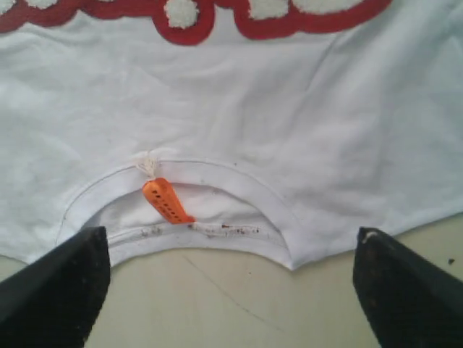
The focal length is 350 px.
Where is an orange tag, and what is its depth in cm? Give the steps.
Pixel: (160, 193)
Opposite edges: (157, 210), (177, 197)
Span in the image = sqrt((177 - 157)^2 + (210 - 197)^2) = 24 px
Real span ≈ 1.7 cm
Depth = focal length * real span / span in the image = 350 * 1.7 / 24 = 24.8 cm
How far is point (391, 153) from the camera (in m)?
0.24
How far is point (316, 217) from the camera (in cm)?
25.9
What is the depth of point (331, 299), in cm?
28.9
